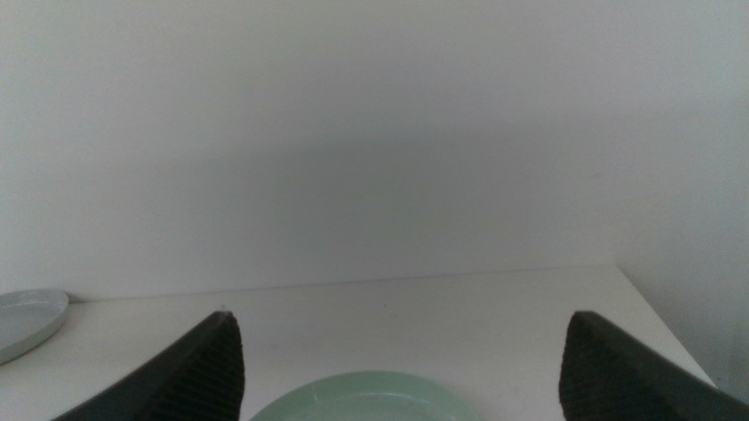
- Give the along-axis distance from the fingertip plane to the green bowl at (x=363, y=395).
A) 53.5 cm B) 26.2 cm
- B)
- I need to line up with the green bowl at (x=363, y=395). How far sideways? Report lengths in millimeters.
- left: 15 mm
